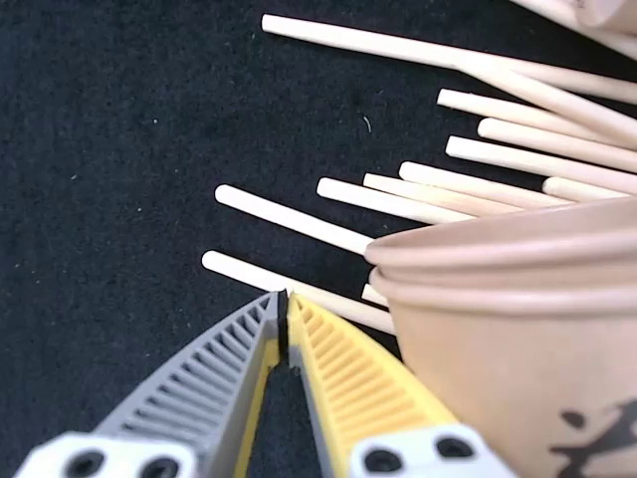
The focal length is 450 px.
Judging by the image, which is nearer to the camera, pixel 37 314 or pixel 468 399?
pixel 468 399

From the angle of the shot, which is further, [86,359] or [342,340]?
[86,359]

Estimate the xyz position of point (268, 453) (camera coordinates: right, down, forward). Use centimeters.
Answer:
(-1.2, 6.4, 13.3)

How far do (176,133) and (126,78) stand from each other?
0.026 m

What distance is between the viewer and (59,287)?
143 mm

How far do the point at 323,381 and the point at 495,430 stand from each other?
34mm

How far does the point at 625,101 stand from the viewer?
0.426 ft

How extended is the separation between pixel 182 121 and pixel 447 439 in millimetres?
116

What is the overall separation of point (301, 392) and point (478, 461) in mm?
68

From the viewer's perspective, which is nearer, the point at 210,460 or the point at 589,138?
the point at 210,460

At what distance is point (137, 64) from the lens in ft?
0.484

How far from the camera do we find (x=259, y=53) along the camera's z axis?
0.144 meters

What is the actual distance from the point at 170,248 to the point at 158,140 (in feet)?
0.113

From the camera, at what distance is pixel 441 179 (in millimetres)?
132

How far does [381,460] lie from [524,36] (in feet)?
0.413

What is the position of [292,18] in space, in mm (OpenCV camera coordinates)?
(-5, -68, 144)

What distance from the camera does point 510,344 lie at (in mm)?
81

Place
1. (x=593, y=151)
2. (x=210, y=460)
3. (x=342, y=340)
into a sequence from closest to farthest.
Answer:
(x=210, y=460)
(x=342, y=340)
(x=593, y=151)

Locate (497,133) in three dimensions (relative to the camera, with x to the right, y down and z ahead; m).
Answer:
(0.056, -0.029, 0.133)

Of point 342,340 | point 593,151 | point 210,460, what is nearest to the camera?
point 210,460

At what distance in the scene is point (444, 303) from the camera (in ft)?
0.293

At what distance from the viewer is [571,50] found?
135mm

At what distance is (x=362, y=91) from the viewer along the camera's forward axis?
139 millimetres
